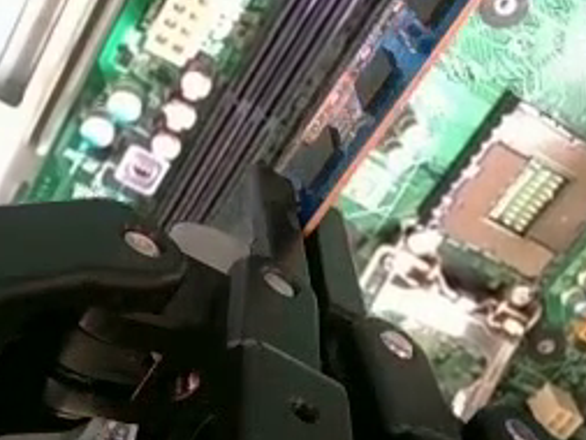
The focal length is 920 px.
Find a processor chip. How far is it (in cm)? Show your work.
Position in the image: (536, 186)
Edges: (493, 259), (570, 133)
Size in pixels = √((570 - 493)² + (259 - 133)²) = 148 px
Physical size ≈ 4.0 cm
Depth = focal length × physical size / size in pixels = 920 × 4.0 / 148 = 24.9 cm
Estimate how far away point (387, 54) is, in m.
0.144
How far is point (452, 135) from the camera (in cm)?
24.0
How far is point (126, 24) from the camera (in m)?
0.223
